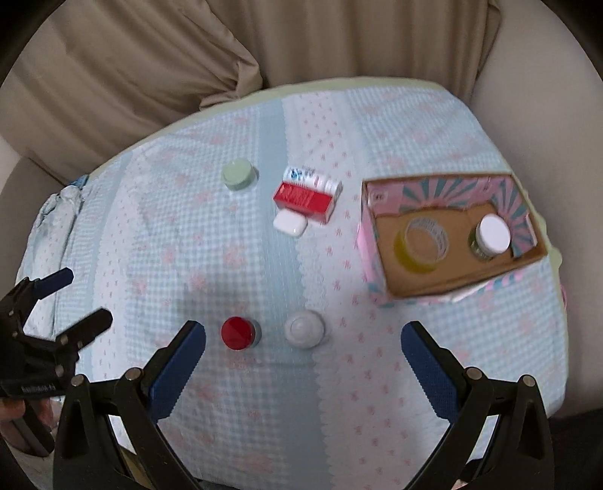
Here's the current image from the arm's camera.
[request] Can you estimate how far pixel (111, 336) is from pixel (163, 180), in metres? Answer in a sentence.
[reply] The distance is about 0.434 metres.
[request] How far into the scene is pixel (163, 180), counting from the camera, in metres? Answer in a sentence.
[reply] It's roughly 0.530 metres from the lens.
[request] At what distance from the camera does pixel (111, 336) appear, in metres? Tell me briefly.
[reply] Approximately 0.387 metres.
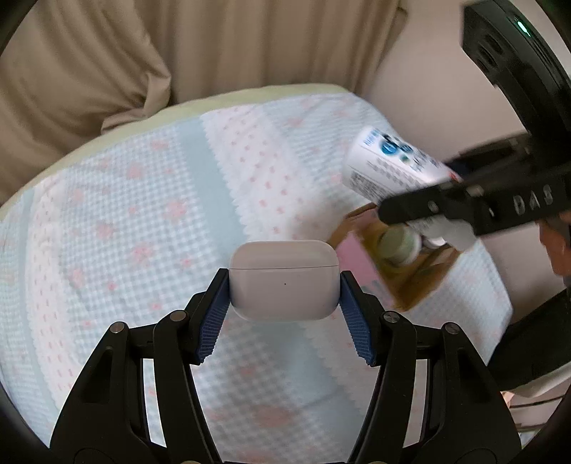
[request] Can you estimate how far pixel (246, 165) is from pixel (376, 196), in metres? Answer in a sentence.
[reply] The distance is about 0.369 metres.
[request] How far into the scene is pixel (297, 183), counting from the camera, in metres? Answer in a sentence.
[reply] It's roughly 0.449 metres from the lens.
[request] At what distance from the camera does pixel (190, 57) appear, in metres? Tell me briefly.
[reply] Approximately 0.469 metres.
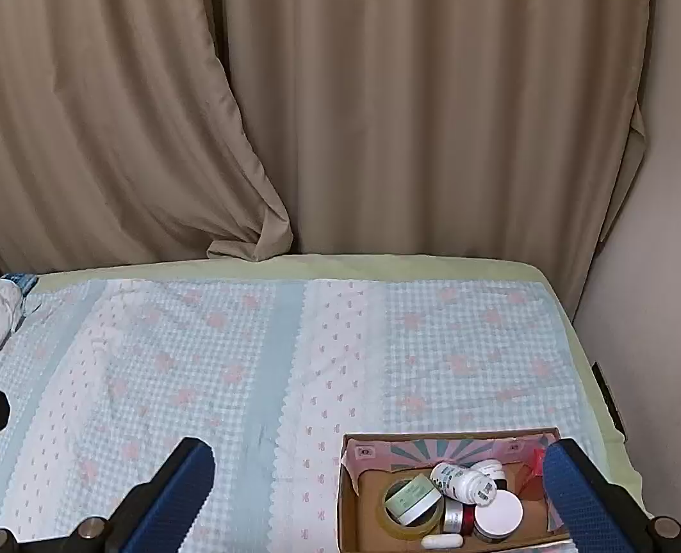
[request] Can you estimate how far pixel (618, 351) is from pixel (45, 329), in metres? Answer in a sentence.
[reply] The distance is about 1.501 metres.
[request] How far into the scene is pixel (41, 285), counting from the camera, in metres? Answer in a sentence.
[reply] It's roughly 1.029 metres from the lens.
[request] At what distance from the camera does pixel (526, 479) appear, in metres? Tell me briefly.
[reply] Approximately 0.488 metres.
